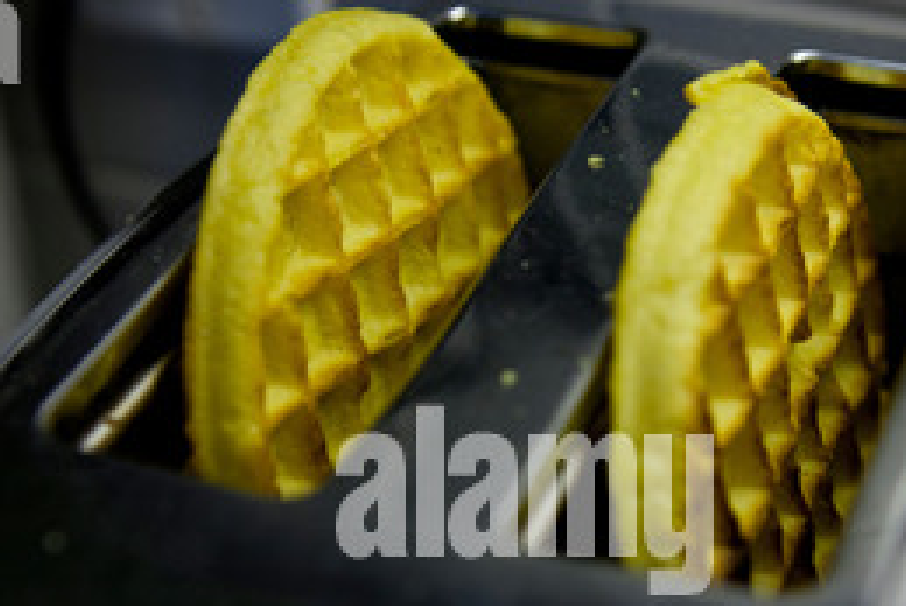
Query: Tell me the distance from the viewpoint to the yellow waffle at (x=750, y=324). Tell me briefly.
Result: About 36.6cm from the camera.
